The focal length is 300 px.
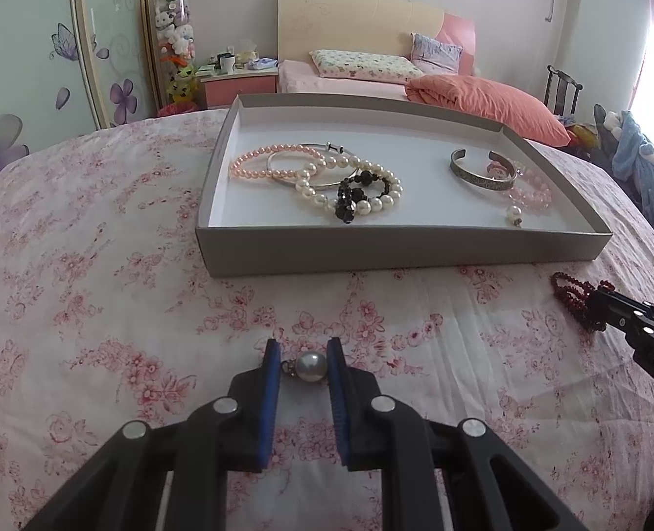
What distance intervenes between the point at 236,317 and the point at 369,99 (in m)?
0.262

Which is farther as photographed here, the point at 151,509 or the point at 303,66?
the point at 303,66

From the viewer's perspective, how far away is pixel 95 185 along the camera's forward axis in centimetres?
20.4

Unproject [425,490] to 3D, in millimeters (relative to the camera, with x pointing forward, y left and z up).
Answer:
(45, -21, -45)

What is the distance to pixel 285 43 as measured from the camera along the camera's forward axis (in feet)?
5.176

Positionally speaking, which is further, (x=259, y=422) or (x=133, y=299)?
(x=133, y=299)

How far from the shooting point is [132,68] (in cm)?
121.9

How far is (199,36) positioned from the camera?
144.9cm

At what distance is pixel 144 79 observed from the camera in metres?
1.417

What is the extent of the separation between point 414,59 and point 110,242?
2.232 meters

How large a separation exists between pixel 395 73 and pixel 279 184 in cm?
170.6

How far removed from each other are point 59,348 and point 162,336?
0.218 ft

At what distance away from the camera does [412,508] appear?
0.041 m

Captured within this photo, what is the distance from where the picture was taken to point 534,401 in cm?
11.8

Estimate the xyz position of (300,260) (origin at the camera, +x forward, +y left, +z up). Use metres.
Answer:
(0.148, 0.013, 0.002)

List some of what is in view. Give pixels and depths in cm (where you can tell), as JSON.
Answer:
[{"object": "grey tray", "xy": [403, 250], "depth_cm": 15.2}, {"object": "pink pearl strand", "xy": [256, 164]}, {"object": "pearl earring", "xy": [310, 368], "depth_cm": 11.5}]

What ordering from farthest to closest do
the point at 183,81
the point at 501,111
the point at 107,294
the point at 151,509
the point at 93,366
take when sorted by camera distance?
the point at 183,81
the point at 501,111
the point at 107,294
the point at 93,366
the point at 151,509

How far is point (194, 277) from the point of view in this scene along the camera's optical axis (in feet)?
0.492
